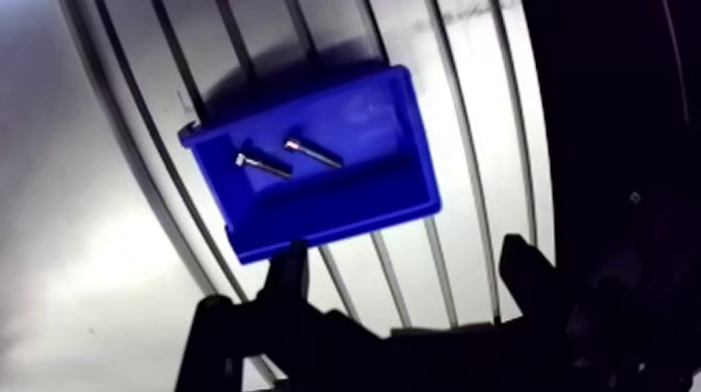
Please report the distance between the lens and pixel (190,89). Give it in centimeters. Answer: around 30.6 cm
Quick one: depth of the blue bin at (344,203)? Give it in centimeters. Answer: around 30.3 cm
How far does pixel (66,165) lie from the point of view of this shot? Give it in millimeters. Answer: around 318 mm
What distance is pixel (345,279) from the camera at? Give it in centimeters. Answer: around 38.3 cm
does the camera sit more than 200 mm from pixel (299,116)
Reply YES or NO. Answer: YES
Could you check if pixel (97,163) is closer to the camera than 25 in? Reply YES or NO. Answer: YES
